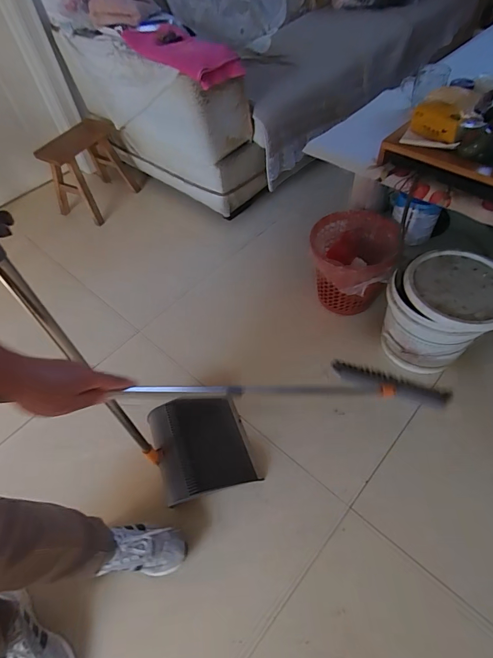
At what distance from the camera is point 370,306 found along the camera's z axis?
44.38 inches

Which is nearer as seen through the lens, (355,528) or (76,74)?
(355,528)

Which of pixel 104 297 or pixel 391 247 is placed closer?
pixel 391 247

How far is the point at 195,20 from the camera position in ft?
4.18

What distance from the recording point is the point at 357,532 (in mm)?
815

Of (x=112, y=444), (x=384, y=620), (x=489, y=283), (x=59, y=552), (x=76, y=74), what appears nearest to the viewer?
(x=59, y=552)

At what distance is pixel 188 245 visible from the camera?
1.55m

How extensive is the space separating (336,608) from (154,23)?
1635 millimetres

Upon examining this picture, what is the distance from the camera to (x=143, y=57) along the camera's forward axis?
1.12 m

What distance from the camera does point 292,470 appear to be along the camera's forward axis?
0.93 metres

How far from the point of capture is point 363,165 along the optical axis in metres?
0.87

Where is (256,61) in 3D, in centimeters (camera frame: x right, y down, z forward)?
(3.8, -96.7, 134.3)

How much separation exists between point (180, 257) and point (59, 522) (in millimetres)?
1077

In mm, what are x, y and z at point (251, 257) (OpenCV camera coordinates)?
(18, -282, 1459)

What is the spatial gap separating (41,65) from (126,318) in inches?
49.81

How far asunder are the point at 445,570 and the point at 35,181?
206.7 cm

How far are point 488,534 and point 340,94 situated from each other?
136.3 centimetres

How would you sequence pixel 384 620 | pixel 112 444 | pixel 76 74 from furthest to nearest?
pixel 76 74 → pixel 112 444 → pixel 384 620

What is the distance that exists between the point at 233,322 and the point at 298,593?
758 millimetres

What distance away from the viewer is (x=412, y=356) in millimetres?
947

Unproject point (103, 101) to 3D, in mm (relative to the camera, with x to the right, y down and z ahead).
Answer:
(-564, -898, 1466)

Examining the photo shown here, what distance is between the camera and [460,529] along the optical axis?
0.83 metres

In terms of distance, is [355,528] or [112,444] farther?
[112,444]
